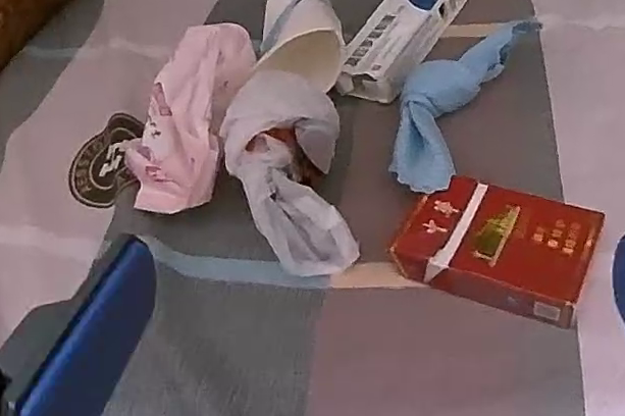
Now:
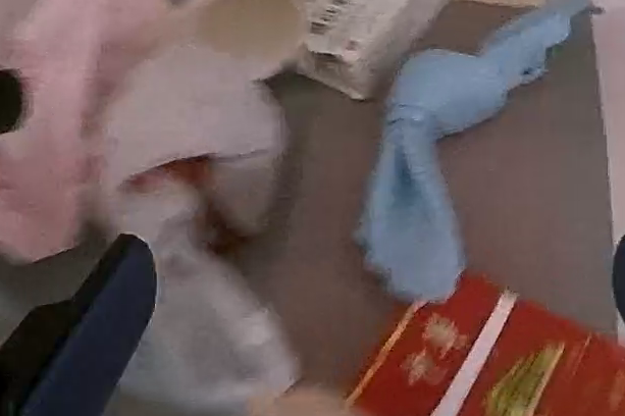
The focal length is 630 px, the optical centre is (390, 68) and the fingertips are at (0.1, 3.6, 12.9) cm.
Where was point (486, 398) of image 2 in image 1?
[473, 239]
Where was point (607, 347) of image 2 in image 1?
[549, 206]
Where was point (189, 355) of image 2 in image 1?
[287, 249]
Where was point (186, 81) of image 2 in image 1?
[275, 87]
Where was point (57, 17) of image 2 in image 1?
[185, 65]
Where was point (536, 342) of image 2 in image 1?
[502, 207]
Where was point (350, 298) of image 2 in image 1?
[388, 209]
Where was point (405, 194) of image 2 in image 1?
[417, 144]
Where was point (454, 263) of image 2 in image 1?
[448, 172]
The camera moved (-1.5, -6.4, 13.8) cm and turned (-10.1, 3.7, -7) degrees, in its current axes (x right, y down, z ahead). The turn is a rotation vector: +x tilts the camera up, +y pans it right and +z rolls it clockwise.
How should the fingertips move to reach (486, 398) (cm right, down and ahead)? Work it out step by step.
Match in image 1: (473, 239)
Lens distortion: too large to triangulate
Estimated depth ~ 16.5 cm
Right of the camera ~ 2.8 cm
Down from the camera ~ 9.7 cm
Offset = (right, down, depth) - fingertips = (2.8, 9.7, 16.5) - (0.1, 3.6, 12.9) = (2.7, 6.1, 3.6) cm
Between the fingers? no
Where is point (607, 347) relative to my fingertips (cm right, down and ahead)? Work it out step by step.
Match in image 1: (549, 206)
Lens distortion: too large to triangulate
Estimated depth ~ 17.3 cm
Right of the camera ~ 6.7 cm
Down from the camera ~ 8.6 cm
Offset = (right, down, depth) - fingertips = (6.7, 8.6, 17.3) - (0.1, 3.6, 12.9) = (6.6, 5.0, 4.4) cm
Between the fingers? no
